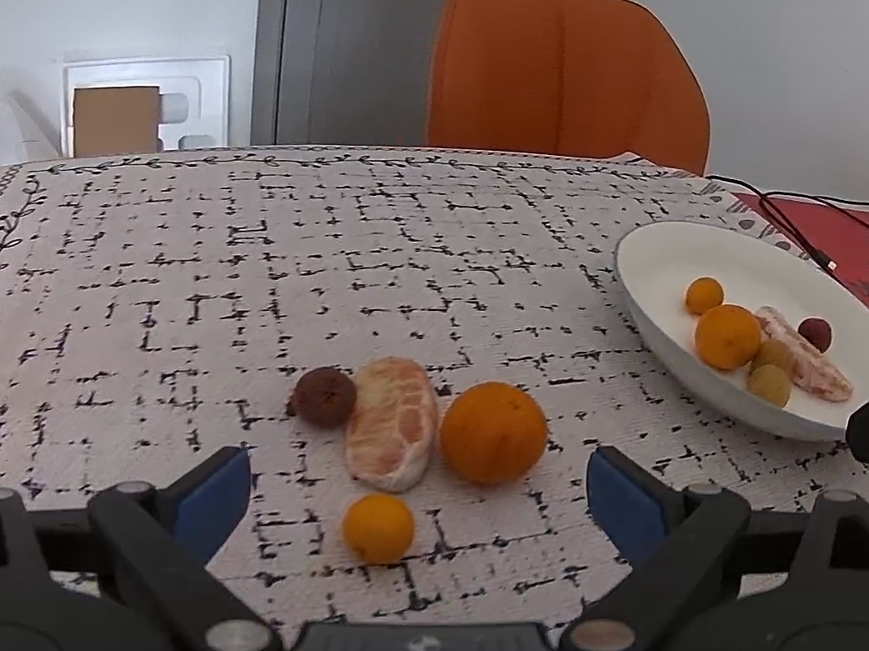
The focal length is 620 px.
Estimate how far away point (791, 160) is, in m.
1.02
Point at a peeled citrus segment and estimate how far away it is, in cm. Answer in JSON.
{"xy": [393, 423], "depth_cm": 24.5}
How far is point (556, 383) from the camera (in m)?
0.31
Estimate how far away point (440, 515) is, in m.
0.23
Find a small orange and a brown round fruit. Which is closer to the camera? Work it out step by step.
Small orange: at (494, 431), depth ≈ 23.2 cm
Brown round fruit: at (763, 378), depth ≈ 29.1 cm
Compare the depths: 23.2 < 29.1
Answer: small orange
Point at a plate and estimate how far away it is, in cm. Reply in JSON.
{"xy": [661, 258], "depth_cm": 38.3}
